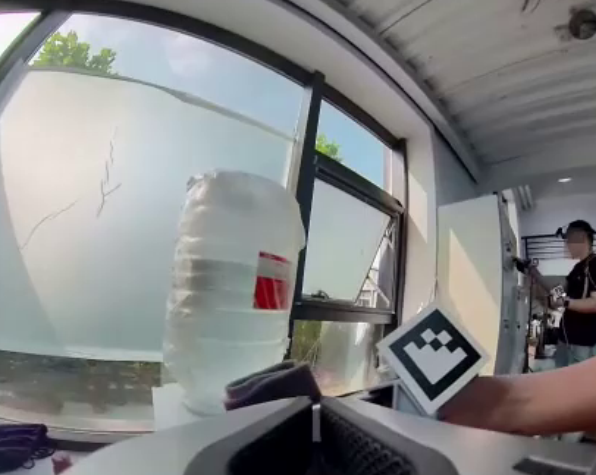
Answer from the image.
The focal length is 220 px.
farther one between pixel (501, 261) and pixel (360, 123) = Pixel (360, 123)
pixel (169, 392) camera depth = 390 mm
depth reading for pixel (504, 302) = 930 mm
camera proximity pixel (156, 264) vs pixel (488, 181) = Pixel (156, 264)
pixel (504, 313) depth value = 918 mm
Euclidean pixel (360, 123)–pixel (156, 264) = 1693 mm
